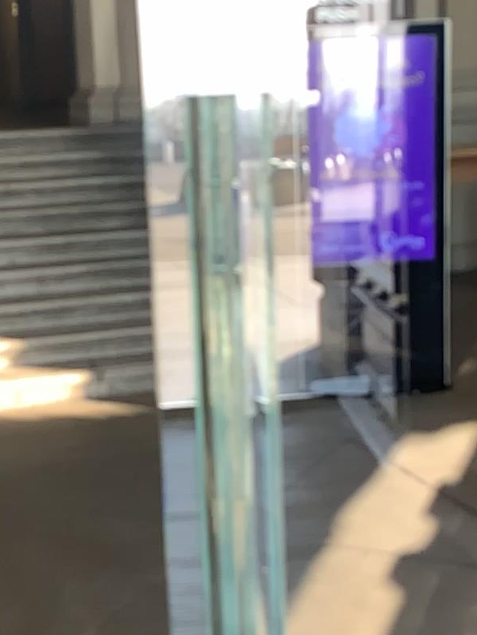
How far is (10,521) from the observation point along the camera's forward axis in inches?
179

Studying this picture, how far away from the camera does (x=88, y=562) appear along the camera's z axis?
13.5ft

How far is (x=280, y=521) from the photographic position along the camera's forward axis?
4.52m

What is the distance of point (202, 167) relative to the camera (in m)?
1.82
